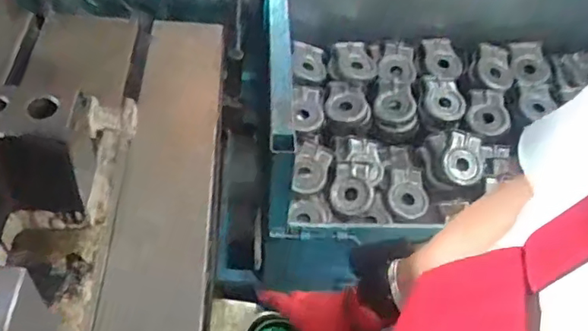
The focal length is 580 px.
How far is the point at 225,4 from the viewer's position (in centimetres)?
175.1

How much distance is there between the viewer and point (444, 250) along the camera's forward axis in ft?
1.718

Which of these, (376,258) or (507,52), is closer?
(376,258)

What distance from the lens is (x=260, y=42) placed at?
1215mm

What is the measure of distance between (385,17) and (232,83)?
0.501 meters

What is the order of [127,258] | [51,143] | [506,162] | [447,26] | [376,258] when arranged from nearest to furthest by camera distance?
[51,143] < [376,258] < [127,258] < [506,162] < [447,26]

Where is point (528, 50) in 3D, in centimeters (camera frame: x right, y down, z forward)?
(52.3, -25.7, 129.8)

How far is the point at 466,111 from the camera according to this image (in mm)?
1248

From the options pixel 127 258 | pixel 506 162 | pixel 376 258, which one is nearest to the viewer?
pixel 376 258

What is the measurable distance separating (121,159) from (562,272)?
0.592 m

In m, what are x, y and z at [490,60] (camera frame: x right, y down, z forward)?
(0.436, -0.233, 1.290)

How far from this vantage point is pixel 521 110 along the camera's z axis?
1.249 m

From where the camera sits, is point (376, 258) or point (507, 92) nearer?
point (376, 258)

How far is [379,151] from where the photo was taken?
4.168 feet

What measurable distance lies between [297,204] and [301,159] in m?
0.096

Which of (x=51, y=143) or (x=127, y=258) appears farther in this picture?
(x=127, y=258)

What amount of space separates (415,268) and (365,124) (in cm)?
74.2

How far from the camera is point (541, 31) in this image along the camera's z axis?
1345 millimetres

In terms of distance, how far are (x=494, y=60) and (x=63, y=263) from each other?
1.017 meters

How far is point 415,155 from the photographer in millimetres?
1260

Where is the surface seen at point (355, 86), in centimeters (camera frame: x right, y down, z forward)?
(13.8, -17.9, 131.0)

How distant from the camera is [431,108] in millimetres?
1248

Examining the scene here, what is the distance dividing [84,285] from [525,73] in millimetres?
1049
